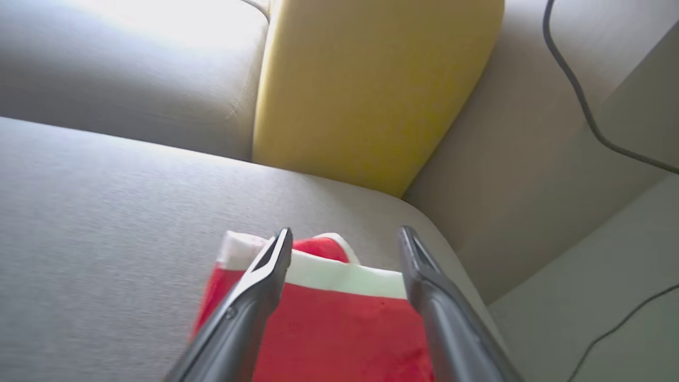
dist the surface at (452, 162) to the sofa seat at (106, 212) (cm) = 48.5
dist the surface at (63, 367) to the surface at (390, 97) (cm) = 42.1
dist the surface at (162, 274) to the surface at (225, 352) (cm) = 18.1
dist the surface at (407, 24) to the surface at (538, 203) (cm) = 30.0
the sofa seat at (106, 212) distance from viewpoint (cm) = 23.0
